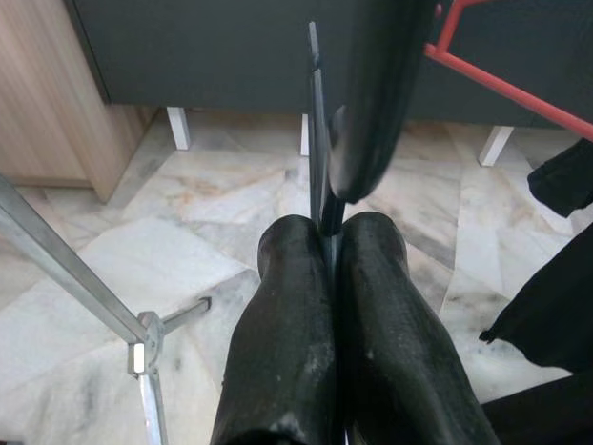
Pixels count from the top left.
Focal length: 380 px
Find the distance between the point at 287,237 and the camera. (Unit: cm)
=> 8.6 centimeters.
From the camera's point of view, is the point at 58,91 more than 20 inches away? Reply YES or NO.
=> YES.
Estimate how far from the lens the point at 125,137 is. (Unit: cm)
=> 106.5 centimeters.
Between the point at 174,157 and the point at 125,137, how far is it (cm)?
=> 14.9 centimeters.
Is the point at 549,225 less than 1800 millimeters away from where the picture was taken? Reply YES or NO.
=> YES.
